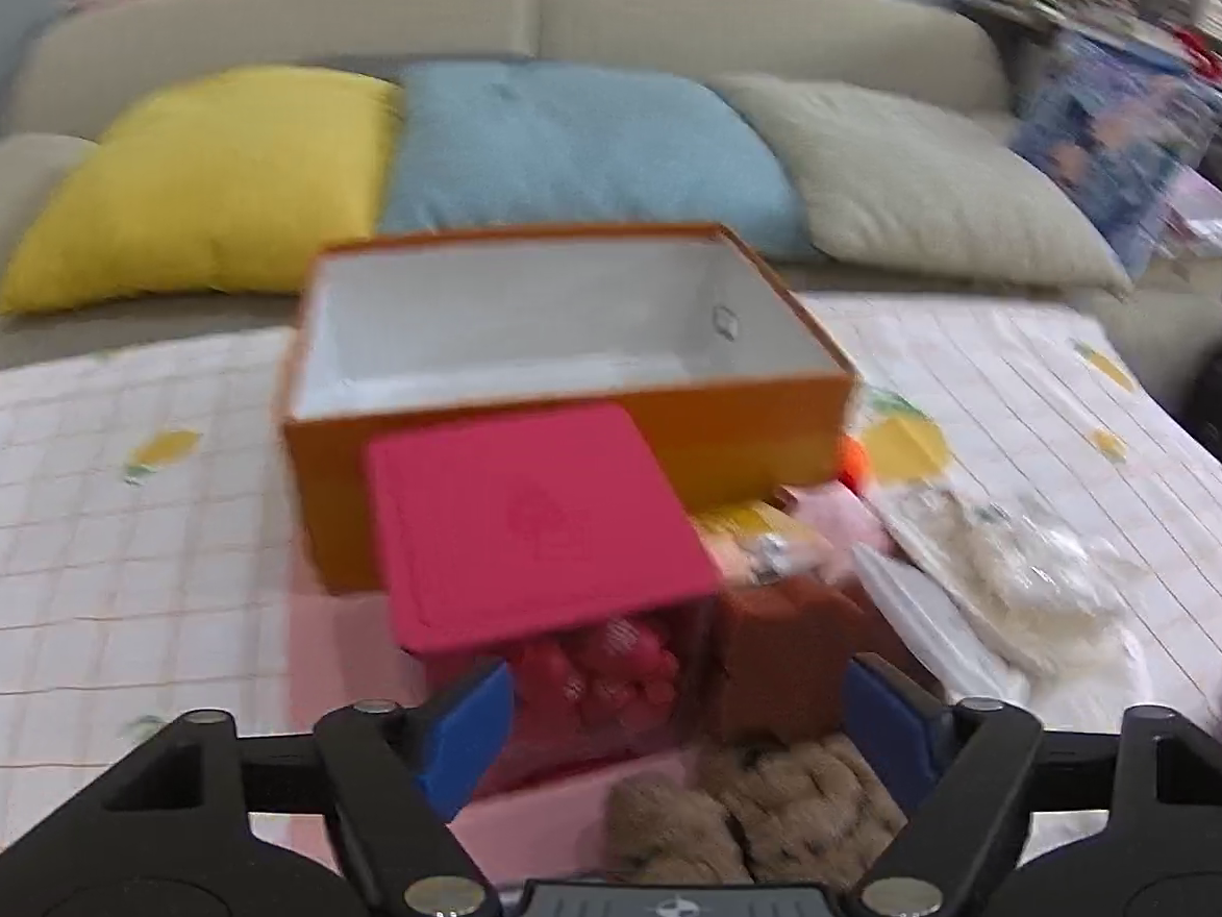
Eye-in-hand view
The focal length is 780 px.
Operator: To carry the red lid over to the brown plush toy, should the arm head toward the right side of the frame?
Robot: yes
Operator: If the wrist camera were rolled a full turn about its viewing axis before the shot, which side of the red lid would the brown block @ [783, 655] appear on, left or right?
Robot: right
